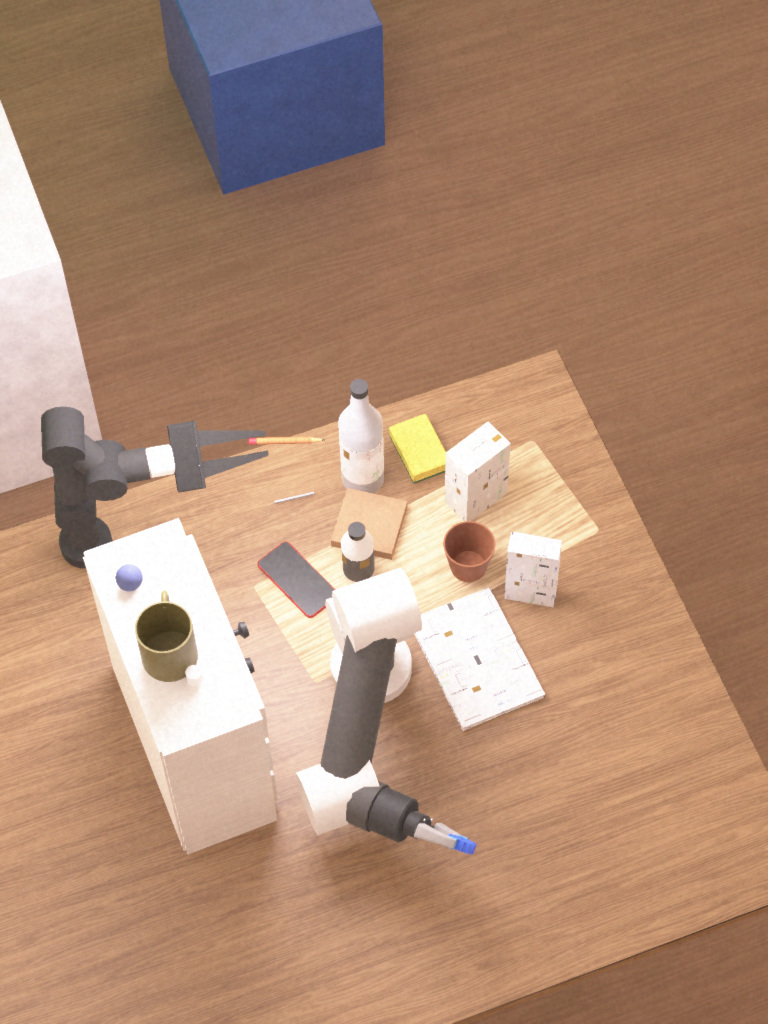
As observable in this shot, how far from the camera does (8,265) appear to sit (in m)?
4.475

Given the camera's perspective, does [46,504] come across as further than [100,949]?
Yes

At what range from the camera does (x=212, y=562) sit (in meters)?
4.015

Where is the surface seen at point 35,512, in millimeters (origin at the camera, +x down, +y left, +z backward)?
(1, 772, -5082)

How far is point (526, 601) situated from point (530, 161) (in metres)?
1.875

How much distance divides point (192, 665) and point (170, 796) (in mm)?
240

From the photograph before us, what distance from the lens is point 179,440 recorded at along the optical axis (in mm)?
3754

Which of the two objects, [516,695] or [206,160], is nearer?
[516,695]

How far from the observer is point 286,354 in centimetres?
527.9

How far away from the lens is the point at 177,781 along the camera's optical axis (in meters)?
3.493

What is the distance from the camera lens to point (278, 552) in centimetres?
401.3

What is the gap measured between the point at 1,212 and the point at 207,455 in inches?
33.35

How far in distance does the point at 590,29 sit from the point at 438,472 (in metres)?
2.054

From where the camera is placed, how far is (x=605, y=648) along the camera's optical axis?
3922mm

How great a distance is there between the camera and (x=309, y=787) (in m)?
3.625

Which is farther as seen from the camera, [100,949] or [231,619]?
[231,619]

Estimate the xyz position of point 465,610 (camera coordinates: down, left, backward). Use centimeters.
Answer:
(16.9, -14.0, -394.7)
